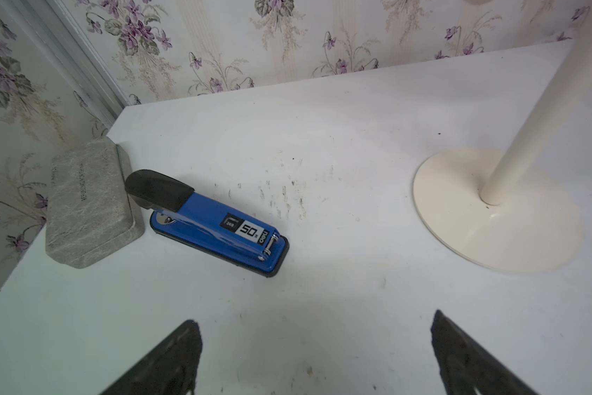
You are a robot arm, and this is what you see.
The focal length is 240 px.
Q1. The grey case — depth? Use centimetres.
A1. That's 23.8 centimeters.

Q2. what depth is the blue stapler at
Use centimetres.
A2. Looks like 18.9 centimeters.

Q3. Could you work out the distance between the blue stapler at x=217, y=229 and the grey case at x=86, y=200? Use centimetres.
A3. It comes to 16.2 centimeters.

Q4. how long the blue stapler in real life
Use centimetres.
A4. It comes to about 14.9 centimeters.

